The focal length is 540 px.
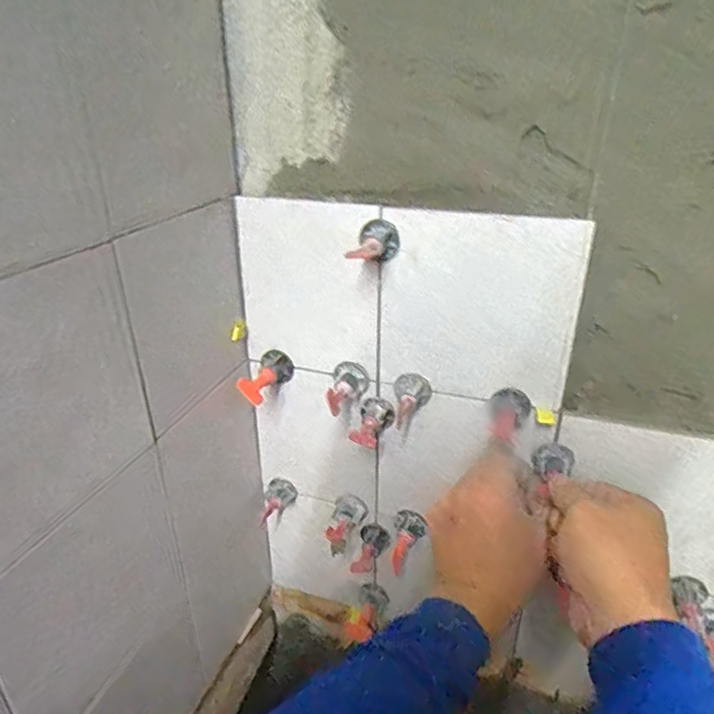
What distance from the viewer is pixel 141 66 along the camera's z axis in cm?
30.4

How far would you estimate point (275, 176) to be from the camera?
44.5 centimetres

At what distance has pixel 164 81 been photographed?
1.098 feet

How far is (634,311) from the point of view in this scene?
39.8 cm

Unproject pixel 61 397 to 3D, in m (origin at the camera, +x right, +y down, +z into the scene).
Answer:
(-0.171, 0.024, 0.313)

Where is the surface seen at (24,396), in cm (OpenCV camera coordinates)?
(-17.9, 2.1, 29.2)

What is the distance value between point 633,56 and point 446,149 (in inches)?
4.91

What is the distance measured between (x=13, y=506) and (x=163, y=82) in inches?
10.36

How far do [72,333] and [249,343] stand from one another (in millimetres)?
199

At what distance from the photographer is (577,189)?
374 millimetres

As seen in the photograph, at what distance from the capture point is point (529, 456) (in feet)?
1.448

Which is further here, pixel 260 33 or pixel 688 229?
pixel 260 33

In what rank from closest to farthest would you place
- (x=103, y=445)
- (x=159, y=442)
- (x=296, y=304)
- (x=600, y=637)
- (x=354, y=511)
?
(x=600, y=637)
(x=103, y=445)
(x=159, y=442)
(x=296, y=304)
(x=354, y=511)

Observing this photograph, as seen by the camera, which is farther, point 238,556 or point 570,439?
point 238,556

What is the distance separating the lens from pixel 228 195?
44.5cm

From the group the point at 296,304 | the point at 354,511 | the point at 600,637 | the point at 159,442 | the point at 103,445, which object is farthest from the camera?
the point at 354,511

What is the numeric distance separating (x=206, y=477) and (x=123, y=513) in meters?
0.099

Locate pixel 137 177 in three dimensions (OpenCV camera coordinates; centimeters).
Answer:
(-14.3, -11.7, 35.2)

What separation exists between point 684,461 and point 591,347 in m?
0.112

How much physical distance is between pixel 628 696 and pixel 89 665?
13.27 inches

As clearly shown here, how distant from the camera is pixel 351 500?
1.763 feet

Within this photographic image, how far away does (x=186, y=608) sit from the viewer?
0.464 meters

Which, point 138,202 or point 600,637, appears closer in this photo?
point 600,637
